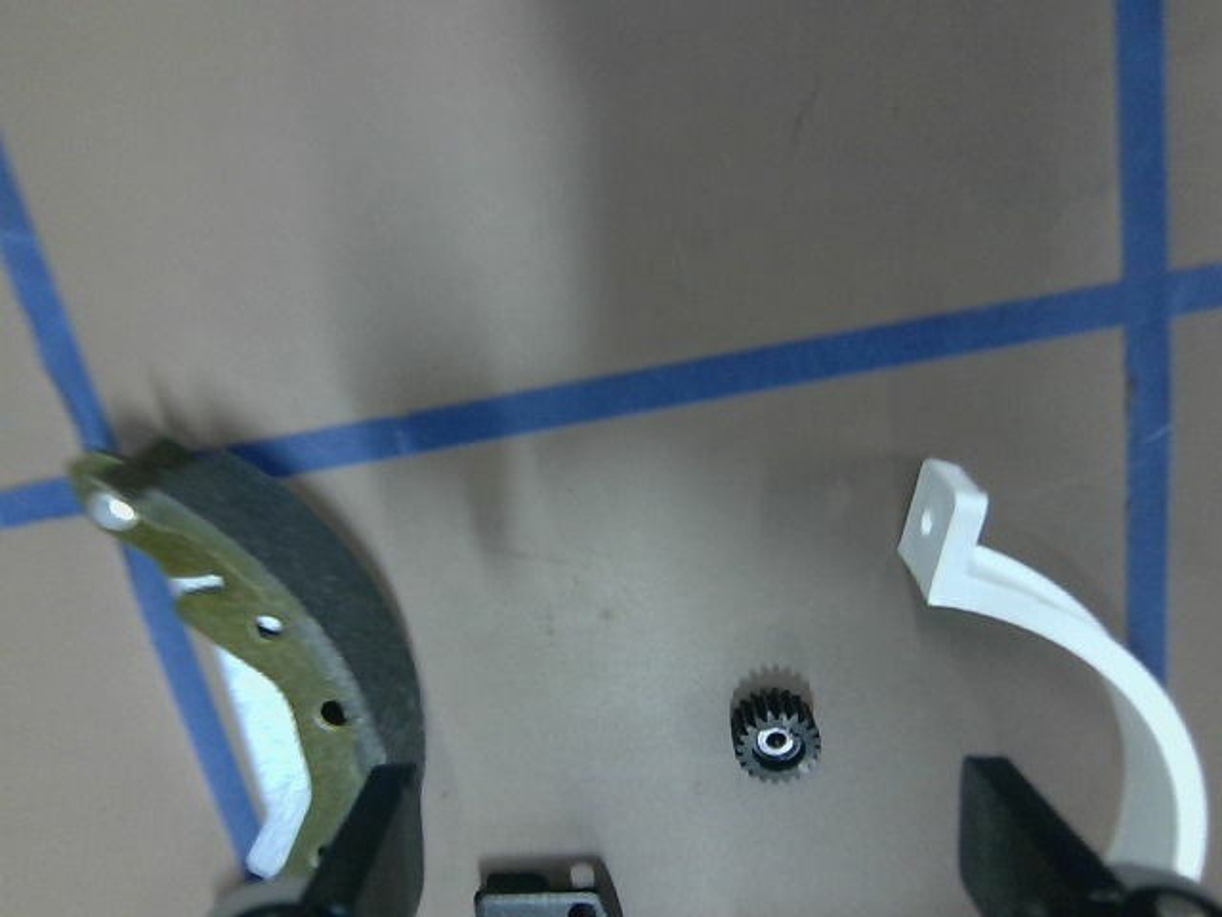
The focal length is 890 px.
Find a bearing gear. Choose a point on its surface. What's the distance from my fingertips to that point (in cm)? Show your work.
Where the fingertips would meet: pixel (684, 779), depth ≈ 16.0 cm
Bearing gear: pixel (774, 730), depth ≈ 22.2 cm
Forward = object depth − fingertip depth = 22.2 − 16.0 = 6.2 cm
Right of the fingertips ≈ 2.7 cm
Down from the fingertips ≈ 1.0 cm
Straight-line distance = √(forward² + right² + down²) = √(6.2² + 2.7² + 1.0²) = 6.8 cm
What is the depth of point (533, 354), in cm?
20.1
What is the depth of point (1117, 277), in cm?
19.5
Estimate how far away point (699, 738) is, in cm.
23.2
